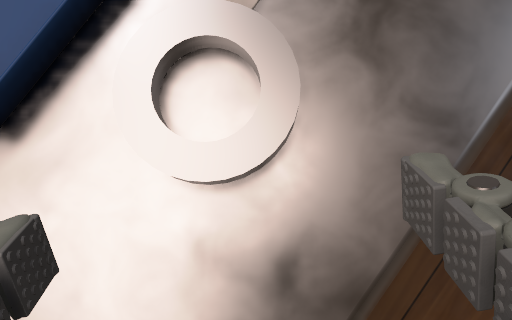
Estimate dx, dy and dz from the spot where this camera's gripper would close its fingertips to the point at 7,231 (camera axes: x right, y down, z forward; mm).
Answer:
(-63, 3, -15)

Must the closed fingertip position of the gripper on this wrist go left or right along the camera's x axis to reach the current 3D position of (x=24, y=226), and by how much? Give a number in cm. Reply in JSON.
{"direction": "left", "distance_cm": 6.0}

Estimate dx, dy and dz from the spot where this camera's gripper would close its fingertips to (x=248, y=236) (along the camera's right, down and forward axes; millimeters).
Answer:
(5, 36, 168)

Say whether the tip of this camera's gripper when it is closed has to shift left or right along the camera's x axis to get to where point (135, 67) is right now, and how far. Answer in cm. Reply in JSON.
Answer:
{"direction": "left", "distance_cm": 7.4}

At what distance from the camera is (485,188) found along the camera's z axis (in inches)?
4.47

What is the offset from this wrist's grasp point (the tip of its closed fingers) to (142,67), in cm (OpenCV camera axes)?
(-6.9, -8.2, 16.6)

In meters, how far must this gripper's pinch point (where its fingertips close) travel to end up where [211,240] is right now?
0.175

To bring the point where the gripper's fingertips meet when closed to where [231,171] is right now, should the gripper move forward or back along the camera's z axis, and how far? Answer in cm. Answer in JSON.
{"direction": "forward", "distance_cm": 15.3}

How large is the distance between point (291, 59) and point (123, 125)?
0.124m

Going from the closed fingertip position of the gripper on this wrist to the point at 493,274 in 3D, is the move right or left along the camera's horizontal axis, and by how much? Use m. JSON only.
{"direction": "right", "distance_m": 0.064}

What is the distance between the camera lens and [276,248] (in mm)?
315

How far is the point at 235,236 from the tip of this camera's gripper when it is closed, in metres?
0.173

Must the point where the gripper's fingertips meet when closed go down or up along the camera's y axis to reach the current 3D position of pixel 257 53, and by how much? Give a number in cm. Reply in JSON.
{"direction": "up", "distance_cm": 9.2}

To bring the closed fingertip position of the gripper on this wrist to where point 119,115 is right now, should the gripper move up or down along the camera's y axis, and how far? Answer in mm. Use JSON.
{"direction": "up", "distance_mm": 48}

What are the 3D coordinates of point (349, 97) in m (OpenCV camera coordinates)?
(0.068, -0.045, 0.328)

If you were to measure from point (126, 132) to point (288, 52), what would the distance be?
0.406ft

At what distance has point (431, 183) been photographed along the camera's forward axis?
0.405ft

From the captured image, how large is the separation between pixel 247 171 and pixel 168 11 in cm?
12.7

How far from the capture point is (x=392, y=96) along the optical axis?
32.7cm

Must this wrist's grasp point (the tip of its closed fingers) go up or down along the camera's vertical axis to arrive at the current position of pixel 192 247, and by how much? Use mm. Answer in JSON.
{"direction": "down", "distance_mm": 43}
